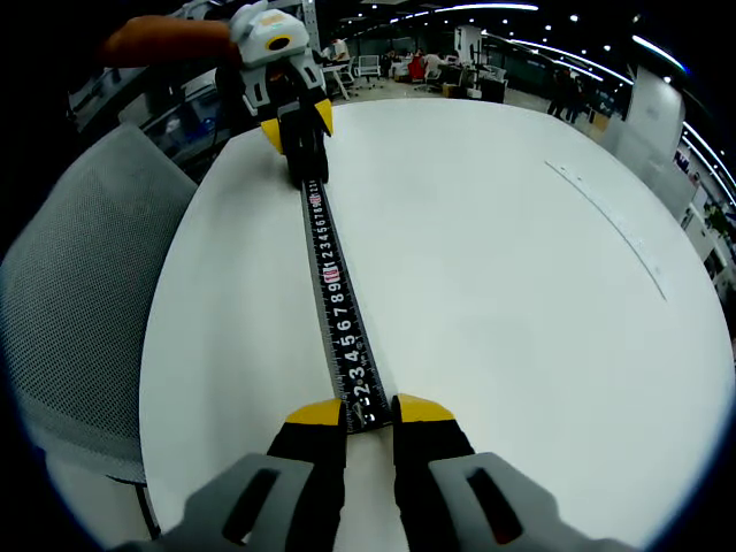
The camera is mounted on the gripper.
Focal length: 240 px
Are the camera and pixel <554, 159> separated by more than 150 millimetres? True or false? True
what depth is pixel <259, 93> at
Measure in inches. Around 7.7 inches
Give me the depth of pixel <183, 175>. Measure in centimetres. Around 29.7 centimetres
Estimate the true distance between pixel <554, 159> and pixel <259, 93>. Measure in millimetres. Around 502 millimetres
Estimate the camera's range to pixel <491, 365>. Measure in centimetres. Around 13.6 centimetres
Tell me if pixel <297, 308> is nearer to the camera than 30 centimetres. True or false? True
